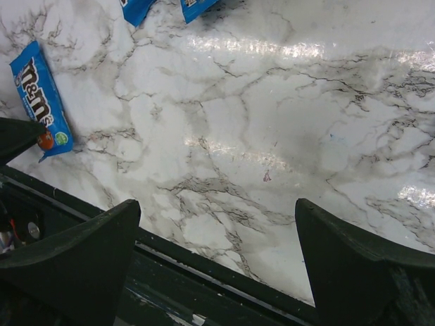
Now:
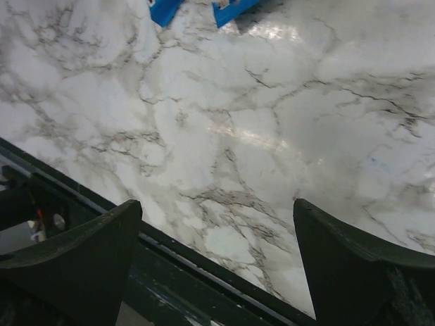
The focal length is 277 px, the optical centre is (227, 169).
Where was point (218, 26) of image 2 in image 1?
[187, 23]
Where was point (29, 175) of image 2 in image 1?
[1, 185]
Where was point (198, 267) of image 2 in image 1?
[178, 262]
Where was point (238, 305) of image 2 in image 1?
[219, 294]
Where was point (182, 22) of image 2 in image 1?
[154, 22]
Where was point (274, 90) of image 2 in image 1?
[241, 79]
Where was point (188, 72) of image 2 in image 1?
[161, 67]
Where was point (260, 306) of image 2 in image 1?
[239, 292]
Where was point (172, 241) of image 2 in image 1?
[152, 237]
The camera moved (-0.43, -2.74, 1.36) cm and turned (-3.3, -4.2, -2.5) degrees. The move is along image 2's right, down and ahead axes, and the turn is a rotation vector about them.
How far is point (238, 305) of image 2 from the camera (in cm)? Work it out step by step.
Match in image 1: (219, 294)
Lens distortion: small
Corrected for the turn = (219, 294) rotated by (3.3, 4.2, 2.5) degrees = (234, 275)
Disparity in y = 275 - 305 = -30 px
Pixels from centre = 275 - 169 = 106 px
Depth = (focal length * move down - pixels from centre * move ahead) / disparity = (277 * (-2.74) - 106 * 1.36) / (-30) = (-758.98 - 144.16) / (-30) = -903.14 / (-30) = 30.1 cm
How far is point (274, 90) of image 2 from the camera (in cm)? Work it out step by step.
Match in image 1: (241, 79)
Lens distortion: small
Corrected for the turn = (241, 79) rotated by (3.3, 4.2, 2.5) degrees = (266, 61)
Disparity in y = 61 - 90 = -29 px
Pixels from centre = 61 - 169 = -108 px
Depth = (focal length * move down - pixels from centre * move ahead) / disparity = (277 * (-2.74) - (-108) * 1.36) / (-29) = (-758.98 - (-146.88)) / (-29) = -612.1 / (-29) = 21.1 cm
